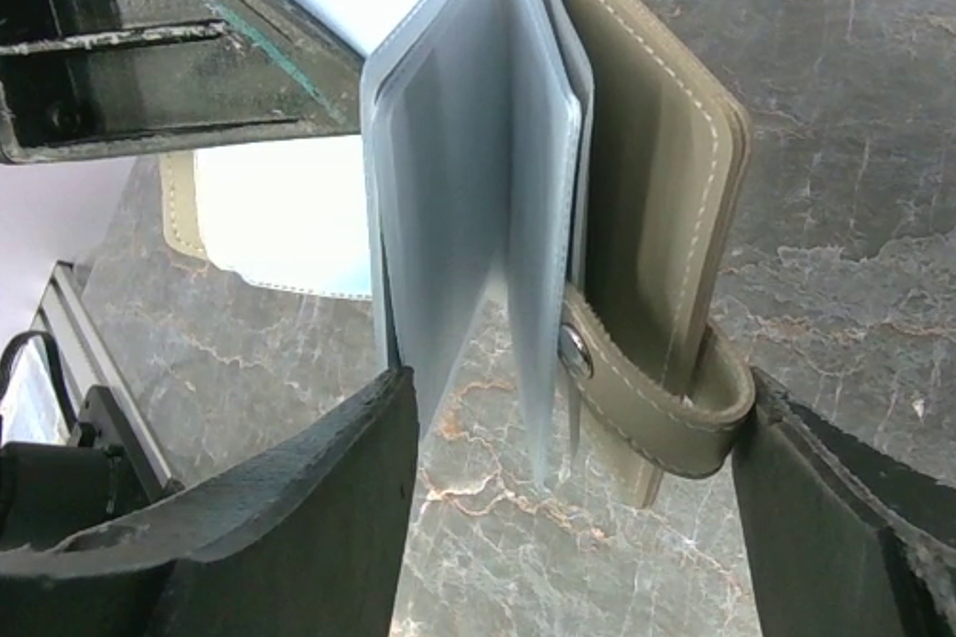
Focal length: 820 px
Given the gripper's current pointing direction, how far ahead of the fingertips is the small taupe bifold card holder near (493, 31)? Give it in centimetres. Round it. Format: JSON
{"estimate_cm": 4}

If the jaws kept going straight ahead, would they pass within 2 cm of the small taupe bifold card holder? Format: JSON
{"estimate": false}

